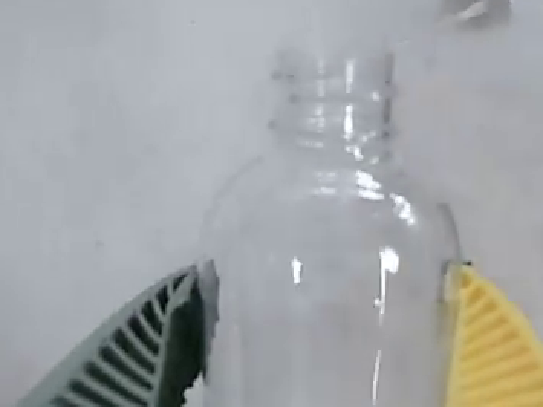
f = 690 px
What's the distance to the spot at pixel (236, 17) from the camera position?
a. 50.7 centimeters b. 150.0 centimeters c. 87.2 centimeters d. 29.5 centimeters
d
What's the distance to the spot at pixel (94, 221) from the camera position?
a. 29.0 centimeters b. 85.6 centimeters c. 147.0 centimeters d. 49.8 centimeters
a
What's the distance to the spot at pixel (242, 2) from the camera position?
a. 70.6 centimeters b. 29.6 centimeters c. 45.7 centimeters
b
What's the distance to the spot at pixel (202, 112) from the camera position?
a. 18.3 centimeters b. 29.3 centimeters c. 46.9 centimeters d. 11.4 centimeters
b
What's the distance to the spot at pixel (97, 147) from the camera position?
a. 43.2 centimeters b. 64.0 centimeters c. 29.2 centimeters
c
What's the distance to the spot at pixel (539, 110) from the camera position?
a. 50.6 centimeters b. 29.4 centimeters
b
